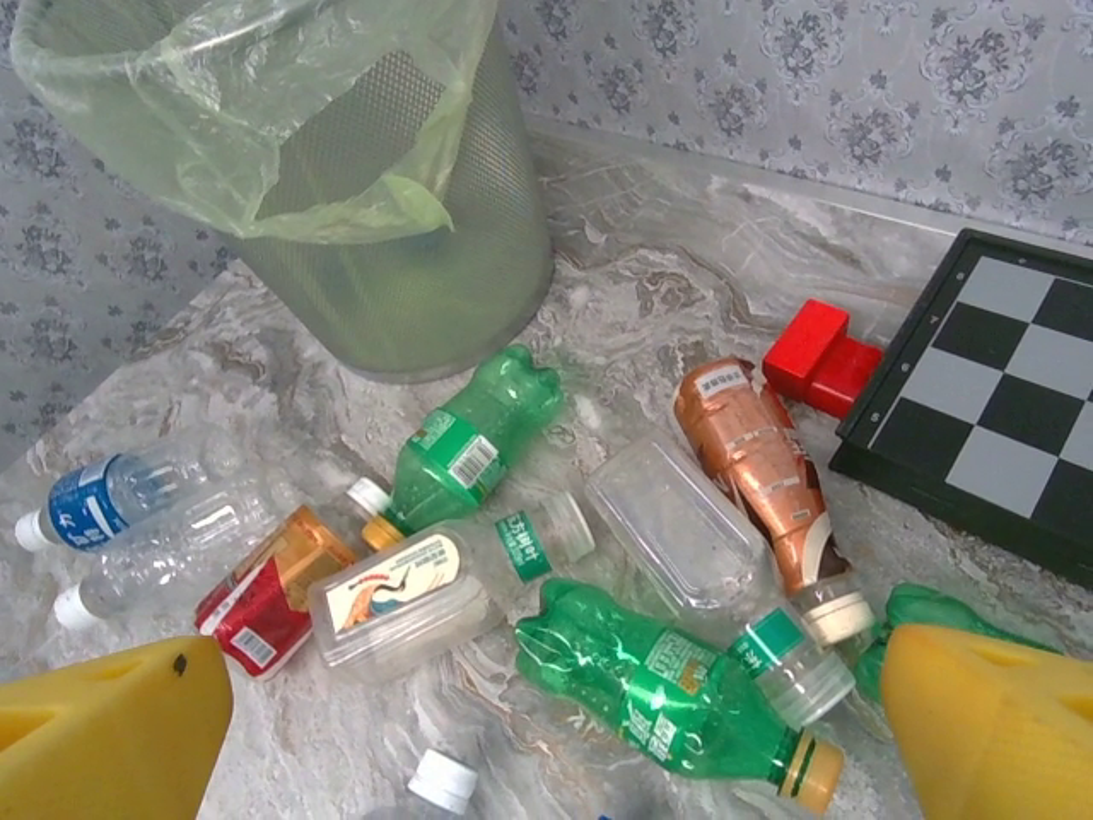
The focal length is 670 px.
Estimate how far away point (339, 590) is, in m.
0.376
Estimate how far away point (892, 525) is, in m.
0.380
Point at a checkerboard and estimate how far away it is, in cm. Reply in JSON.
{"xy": [969, 426], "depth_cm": 35.9}
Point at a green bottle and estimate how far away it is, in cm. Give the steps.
Position in the image: (677, 699)
Edge pixels: (646, 754), (713, 649)
Span in pixels = √((713 - 646)² + (754 - 649)²) = 125 px
Physical span ≈ 5.7 cm
Distance = focal length · physical span / span in pixels = 670 · 5.7 / 125 = 30.6 cm
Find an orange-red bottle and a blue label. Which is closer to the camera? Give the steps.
Orange-red bottle: pixel (738, 427), depth ≈ 37.0 cm
Blue label: pixel (86, 520), depth ≈ 46.4 cm
Compare the depths: 37.0 < 46.4
Answer: orange-red bottle
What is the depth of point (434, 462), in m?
0.410
